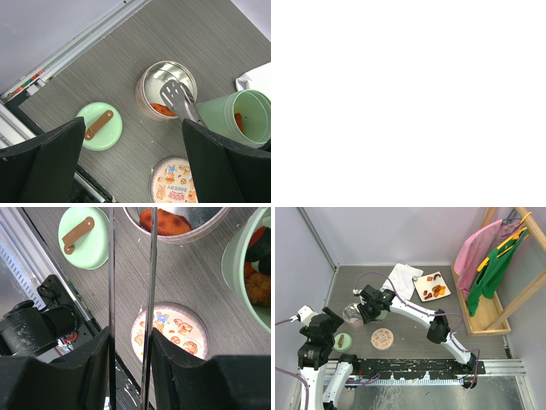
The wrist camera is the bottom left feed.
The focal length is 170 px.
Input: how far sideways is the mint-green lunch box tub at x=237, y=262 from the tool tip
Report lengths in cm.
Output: 6.7 centimetres right.
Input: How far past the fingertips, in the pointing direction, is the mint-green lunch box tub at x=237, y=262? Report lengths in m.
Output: 0.006 metres.
